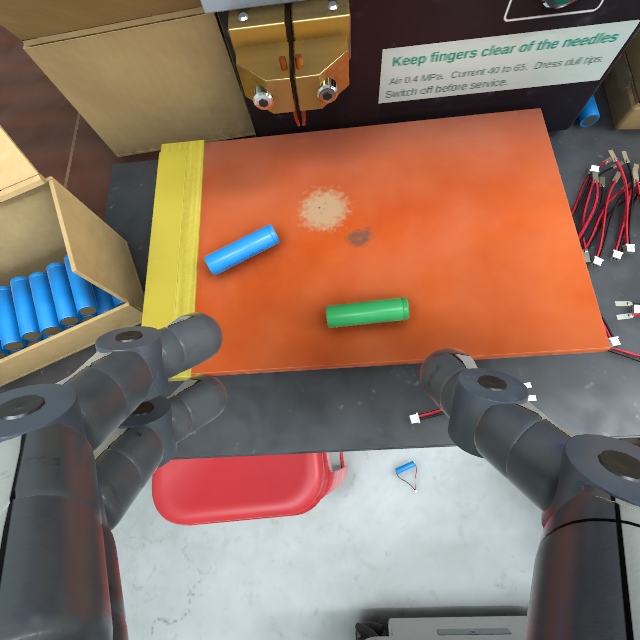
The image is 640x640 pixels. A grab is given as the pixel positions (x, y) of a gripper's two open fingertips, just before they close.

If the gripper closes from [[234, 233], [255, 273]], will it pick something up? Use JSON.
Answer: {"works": true}

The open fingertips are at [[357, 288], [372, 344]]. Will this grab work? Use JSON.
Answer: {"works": true}

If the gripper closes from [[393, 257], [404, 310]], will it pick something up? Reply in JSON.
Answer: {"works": false, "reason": "finger_hits_object"}

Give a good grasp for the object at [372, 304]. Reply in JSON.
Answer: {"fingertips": [[363, 288], [369, 343]]}

